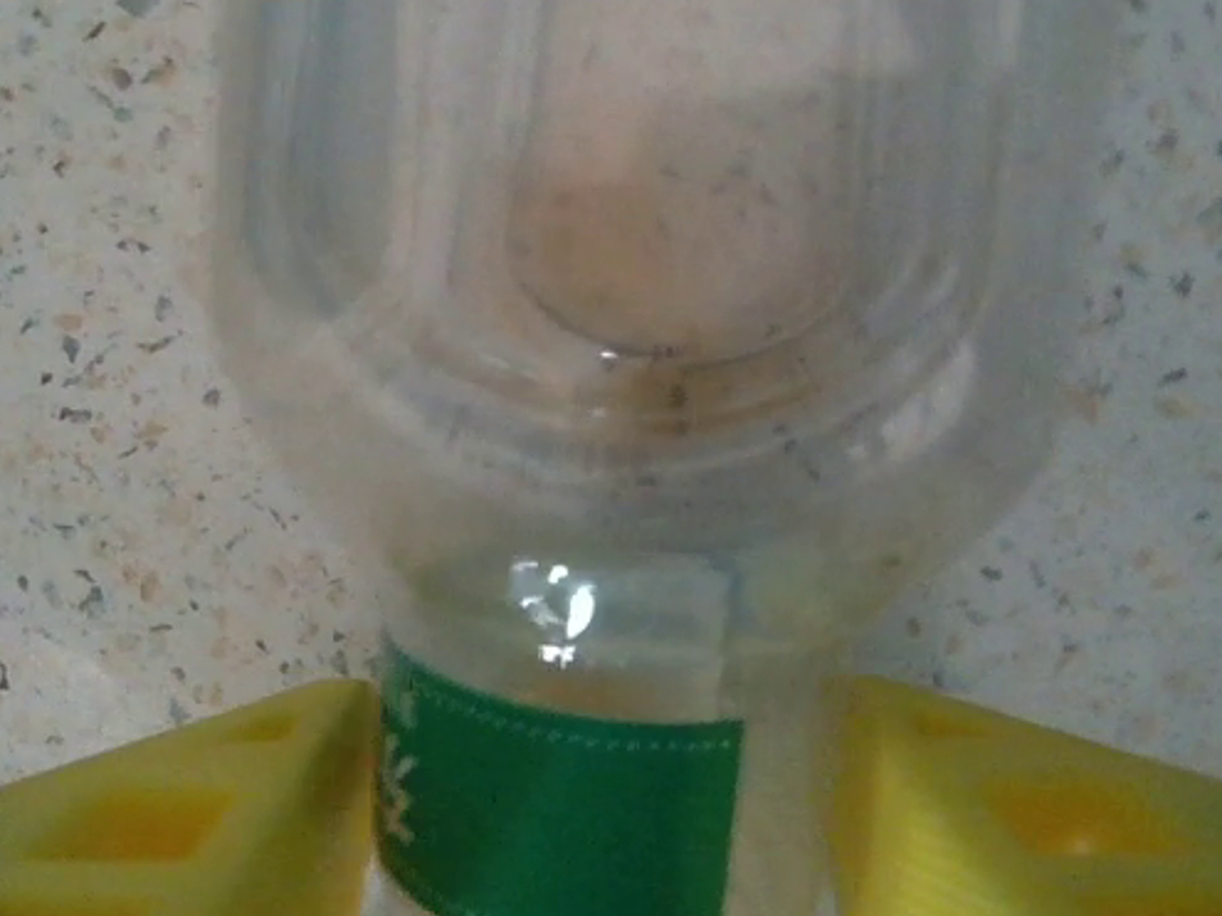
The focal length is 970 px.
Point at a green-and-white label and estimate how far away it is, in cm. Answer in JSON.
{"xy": [541, 828], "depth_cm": 6.8}
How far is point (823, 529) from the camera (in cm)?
10.9
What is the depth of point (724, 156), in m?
0.110
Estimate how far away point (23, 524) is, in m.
0.117
